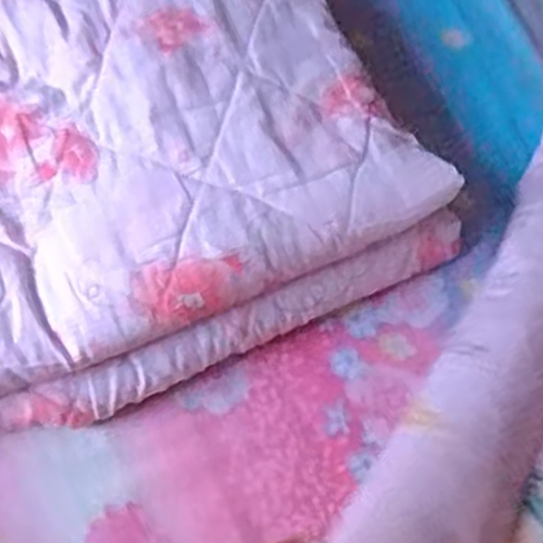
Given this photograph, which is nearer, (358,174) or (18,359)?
(18,359)

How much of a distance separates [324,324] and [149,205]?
0.672ft

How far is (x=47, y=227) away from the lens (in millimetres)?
748

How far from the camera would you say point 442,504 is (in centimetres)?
54.1

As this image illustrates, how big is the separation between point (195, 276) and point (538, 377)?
0.281 meters

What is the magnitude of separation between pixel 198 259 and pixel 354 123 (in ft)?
0.653

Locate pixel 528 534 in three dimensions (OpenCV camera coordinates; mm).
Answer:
(166, 170, 554)

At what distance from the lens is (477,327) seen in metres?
0.680

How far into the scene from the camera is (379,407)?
79.9 cm

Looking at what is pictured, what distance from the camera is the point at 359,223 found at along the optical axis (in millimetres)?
754

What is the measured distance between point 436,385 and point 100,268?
287 millimetres

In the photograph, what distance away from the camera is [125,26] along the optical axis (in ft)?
2.699

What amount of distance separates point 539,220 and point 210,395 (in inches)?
13.69

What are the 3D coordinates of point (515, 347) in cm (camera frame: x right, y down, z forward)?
(18.6, 5.9, 66.3)

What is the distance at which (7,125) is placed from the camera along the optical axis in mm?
806

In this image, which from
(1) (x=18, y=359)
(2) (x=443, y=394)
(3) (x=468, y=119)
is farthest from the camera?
(3) (x=468, y=119)

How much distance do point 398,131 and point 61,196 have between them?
12.15 inches

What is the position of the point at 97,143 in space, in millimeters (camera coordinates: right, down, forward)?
(-154, -113, 780)

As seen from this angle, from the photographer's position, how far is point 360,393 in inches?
31.68

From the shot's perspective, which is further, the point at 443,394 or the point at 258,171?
the point at 258,171

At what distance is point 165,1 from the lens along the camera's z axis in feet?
2.768

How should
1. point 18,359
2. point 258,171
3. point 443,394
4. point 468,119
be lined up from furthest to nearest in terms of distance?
1. point 468,119
2. point 258,171
3. point 18,359
4. point 443,394

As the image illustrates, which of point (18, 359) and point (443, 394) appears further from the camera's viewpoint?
point (18, 359)
